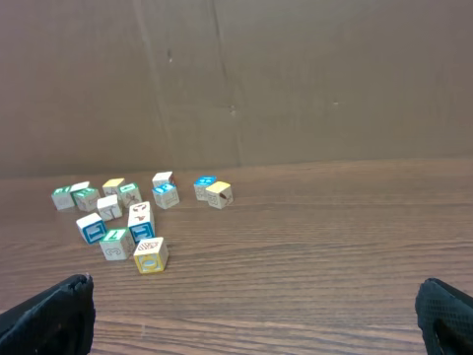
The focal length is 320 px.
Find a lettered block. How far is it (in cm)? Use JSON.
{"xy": [165, 192], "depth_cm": 52.2}
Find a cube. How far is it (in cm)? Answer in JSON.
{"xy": [116, 243], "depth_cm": 41.0}
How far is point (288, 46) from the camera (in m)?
0.543
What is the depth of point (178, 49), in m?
0.574
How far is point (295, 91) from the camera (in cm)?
57.3
